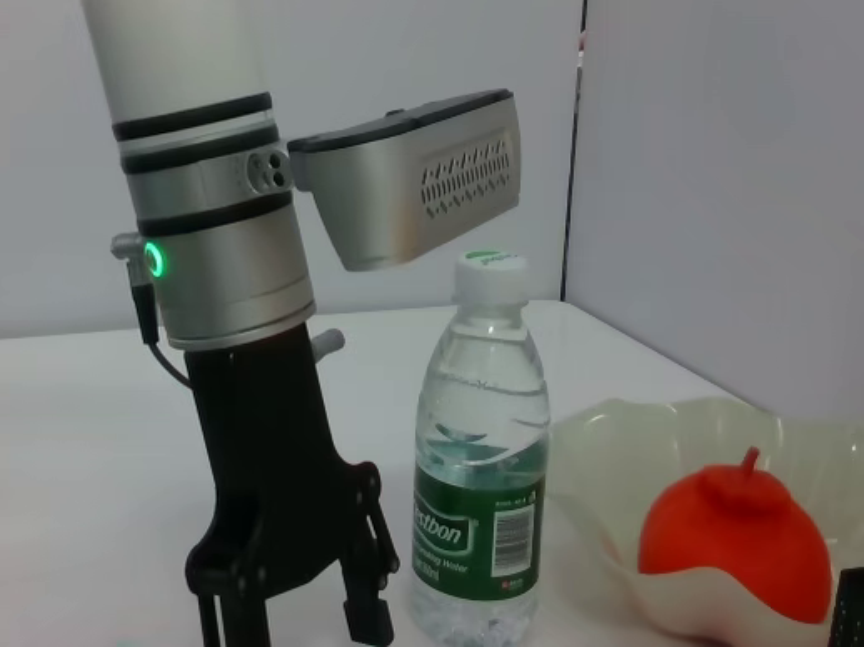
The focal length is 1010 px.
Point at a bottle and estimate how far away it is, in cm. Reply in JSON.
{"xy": [472, 464], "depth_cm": 44.0}
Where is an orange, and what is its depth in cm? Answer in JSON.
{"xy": [733, 546], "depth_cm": 46.4}
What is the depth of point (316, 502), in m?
0.37
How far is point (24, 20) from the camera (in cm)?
81.6
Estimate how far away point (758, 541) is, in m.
0.46
